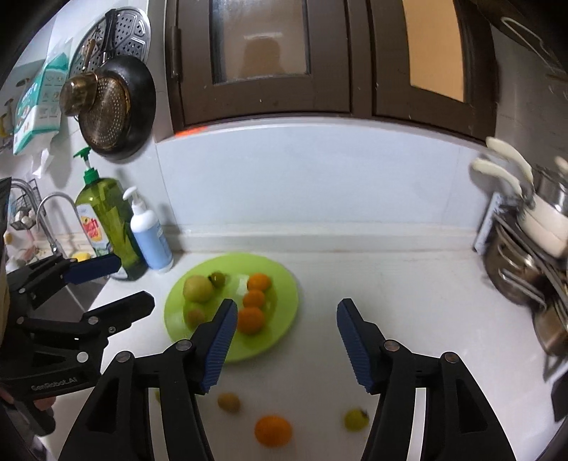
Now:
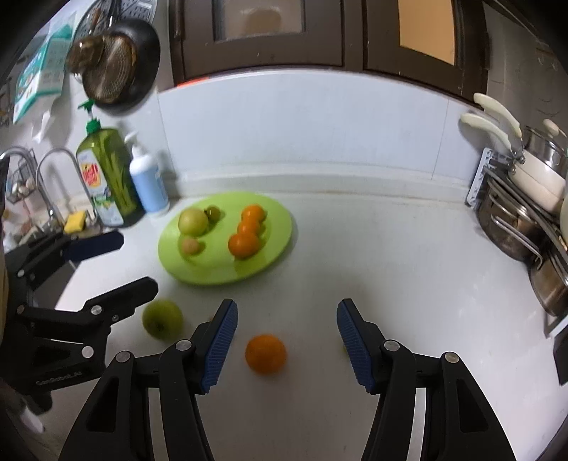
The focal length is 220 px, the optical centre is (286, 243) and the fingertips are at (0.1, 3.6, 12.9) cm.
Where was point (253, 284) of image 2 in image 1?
[260, 364]
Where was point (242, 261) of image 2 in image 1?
[249, 337]
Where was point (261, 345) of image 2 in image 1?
[268, 425]
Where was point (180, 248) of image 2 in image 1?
[185, 315]
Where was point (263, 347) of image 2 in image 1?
[270, 428]
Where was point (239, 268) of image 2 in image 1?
[246, 343]
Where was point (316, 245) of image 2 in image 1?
[324, 308]
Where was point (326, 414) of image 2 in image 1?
out of view
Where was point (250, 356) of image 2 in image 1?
[258, 434]
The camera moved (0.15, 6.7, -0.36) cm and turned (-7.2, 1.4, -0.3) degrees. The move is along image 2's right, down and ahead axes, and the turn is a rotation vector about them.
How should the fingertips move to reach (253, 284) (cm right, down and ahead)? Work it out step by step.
In image 1: (260, 364)
Lens distortion: too large to triangulate
Estimated depth: about 28.1 cm
Right of the camera: about -4.4 cm
Down from the camera: about 5.4 cm
Offset = (right, down, depth) - fingertips = (-4.4, 5.4, 28.1) - (0.1, 3.6, 12.9) = (-4.5, 1.8, 15.2) cm
If I closed now, would that point be between the fingertips? no
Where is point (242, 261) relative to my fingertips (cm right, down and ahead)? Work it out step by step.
In image 1: (249, 337)
Lens distortion: too large to triangulate
Estimated depth: about 29.8 cm
Right of the camera: about -6.1 cm
Down from the camera: about 2.5 cm
Offset = (right, down, depth) - fingertips = (-6.1, 2.5, 29.8) - (0.1, 3.6, 12.9) = (-6.2, -1.1, 16.9) cm
If I closed now, would that point be between the fingertips? no
